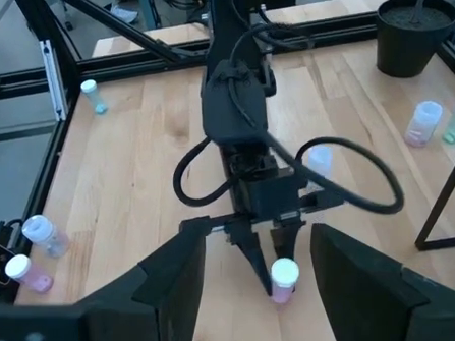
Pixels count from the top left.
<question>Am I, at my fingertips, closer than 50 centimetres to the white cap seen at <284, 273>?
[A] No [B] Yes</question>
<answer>B</answer>
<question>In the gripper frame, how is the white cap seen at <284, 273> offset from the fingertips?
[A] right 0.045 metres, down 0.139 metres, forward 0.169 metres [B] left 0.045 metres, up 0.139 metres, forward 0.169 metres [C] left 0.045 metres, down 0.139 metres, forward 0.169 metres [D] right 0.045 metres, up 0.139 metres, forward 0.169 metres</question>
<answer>A</answer>
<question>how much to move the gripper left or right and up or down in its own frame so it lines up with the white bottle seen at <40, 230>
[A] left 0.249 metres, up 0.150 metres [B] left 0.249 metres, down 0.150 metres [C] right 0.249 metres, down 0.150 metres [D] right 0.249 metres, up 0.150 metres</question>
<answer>B</answer>
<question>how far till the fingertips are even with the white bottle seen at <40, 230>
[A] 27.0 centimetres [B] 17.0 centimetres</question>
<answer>A</answer>
